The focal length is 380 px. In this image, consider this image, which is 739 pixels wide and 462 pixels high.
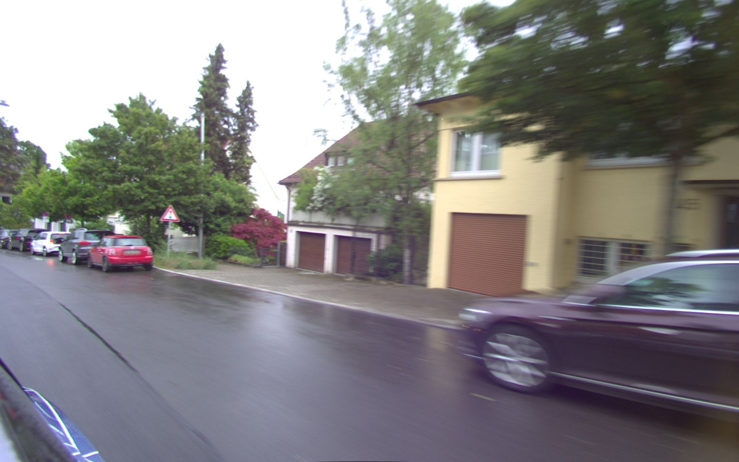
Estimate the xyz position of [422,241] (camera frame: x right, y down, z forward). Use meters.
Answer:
(2.68, 0.54, 17.49)

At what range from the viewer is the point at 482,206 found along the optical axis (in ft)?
36.1

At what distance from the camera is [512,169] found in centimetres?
1044

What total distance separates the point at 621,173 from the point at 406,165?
19.9ft

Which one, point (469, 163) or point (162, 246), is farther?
point (162, 246)

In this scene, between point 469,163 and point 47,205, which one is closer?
point 469,163

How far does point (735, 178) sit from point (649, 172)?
1787 millimetres

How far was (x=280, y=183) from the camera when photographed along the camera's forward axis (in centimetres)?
3066

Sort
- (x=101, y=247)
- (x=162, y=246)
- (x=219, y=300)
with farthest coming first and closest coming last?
(x=219, y=300) > (x=162, y=246) > (x=101, y=247)

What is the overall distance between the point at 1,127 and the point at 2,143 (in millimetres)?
2401

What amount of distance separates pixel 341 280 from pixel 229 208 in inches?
473

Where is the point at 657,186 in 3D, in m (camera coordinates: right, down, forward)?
(6.88, -0.97, 9.00)

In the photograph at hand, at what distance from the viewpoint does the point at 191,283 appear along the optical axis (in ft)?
39.7

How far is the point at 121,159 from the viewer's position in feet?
59.2

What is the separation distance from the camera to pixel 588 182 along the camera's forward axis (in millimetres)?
10009

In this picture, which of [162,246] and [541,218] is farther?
[162,246]

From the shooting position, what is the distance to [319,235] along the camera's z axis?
1923cm

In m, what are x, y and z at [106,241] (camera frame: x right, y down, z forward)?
(-10.26, 0.47, 15.27)

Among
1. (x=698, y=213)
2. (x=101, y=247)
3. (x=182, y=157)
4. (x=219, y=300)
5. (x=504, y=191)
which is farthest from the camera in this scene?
(x=219, y=300)

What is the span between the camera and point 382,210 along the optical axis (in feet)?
49.0

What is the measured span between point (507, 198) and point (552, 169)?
1.33 m

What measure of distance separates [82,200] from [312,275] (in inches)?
788

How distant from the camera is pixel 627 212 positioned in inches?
370
